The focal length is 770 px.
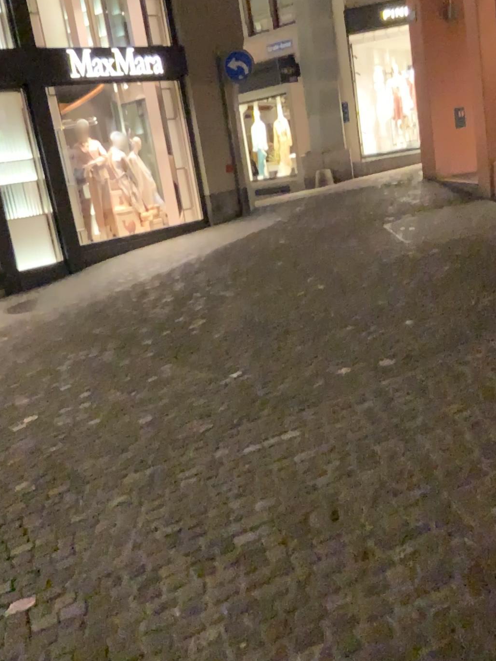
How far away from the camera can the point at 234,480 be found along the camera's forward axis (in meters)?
3.49

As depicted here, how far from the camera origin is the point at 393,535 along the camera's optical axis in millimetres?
2670

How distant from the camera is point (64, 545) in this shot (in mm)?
3277

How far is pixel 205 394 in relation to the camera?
4858mm

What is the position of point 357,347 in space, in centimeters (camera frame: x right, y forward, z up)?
(70, 488, -11)

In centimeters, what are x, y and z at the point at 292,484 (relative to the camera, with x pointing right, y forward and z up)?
(19, 330, -66)

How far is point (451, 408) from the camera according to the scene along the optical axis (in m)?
3.63

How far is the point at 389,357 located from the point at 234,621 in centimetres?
242

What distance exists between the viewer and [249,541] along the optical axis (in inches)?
114

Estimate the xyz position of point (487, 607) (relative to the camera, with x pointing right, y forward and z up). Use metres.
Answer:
(0.68, 2.15, -0.79)

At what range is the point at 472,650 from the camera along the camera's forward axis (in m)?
2.00

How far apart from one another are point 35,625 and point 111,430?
2039 millimetres

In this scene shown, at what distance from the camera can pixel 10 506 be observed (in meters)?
3.88

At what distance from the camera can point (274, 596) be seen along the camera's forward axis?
2484mm
